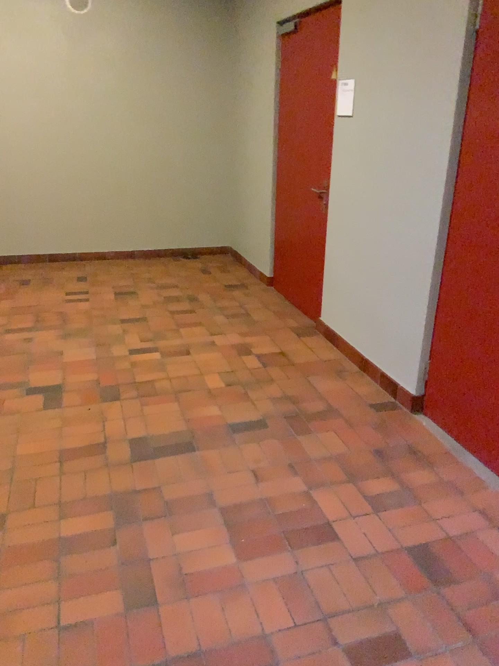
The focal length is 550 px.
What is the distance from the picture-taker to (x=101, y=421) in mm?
2861

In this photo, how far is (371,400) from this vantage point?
3.15 m

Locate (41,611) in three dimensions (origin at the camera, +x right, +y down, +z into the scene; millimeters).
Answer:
(-659, 910, 1759)

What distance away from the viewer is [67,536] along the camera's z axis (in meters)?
2.07

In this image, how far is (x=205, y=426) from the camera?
285 centimetres

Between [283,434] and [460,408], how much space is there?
874 mm

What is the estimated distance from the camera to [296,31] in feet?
13.6

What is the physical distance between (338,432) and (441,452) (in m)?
0.51

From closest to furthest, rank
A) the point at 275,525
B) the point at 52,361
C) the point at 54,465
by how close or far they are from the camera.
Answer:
the point at 275,525 → the point at 54,465 → the point at 52,361

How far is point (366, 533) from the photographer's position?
6.98 ft

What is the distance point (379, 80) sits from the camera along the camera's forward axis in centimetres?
307

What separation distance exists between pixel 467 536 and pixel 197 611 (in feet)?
3.52

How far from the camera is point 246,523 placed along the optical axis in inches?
85.5

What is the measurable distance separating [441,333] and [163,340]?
6.32 feet

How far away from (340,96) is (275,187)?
4.54 feet

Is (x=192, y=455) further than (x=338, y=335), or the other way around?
(x=338, y=335)

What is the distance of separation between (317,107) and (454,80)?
1641 mm

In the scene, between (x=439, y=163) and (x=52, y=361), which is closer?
(x=439, y=163)

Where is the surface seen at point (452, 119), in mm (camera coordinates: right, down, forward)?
(925, -934, 2504)

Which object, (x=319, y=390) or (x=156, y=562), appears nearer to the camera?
(x=156, y=562)

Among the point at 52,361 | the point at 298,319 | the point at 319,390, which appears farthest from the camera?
the point at 298,319

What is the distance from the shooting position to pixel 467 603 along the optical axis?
1828 mm

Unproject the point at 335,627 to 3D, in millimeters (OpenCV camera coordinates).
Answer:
(273, 945, 1733)
